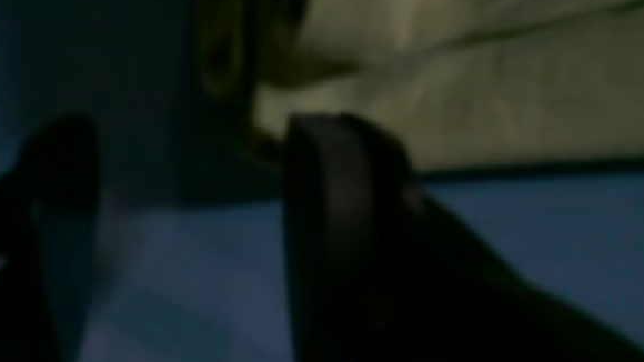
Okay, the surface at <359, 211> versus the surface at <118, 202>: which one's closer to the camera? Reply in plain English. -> The nearer one is the surface at <359, 211>.
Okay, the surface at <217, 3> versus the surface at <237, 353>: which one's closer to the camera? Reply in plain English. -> The nearer one is the surface at <217, 3>.
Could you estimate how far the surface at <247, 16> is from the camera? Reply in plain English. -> That's 12.7cm.
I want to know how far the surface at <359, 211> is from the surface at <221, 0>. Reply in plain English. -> roughly 6.5cm
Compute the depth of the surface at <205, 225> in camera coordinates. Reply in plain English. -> Its depth is about 14.1cm.
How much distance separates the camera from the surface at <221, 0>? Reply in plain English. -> 12.8cm.
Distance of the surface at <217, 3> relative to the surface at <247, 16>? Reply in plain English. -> Looks like 0.7cm.
